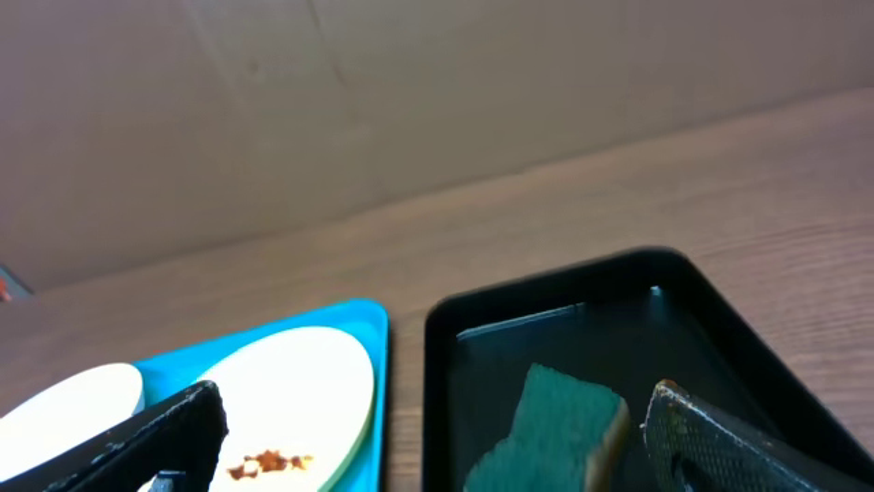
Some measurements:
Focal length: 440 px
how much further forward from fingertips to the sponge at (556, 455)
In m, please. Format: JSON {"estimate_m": 0.087}
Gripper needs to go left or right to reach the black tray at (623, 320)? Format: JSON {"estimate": "right"}
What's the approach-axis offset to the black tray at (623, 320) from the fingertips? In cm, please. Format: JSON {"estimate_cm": 19.6}
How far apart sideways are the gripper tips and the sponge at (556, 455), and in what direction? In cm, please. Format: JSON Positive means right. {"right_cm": 6.2}
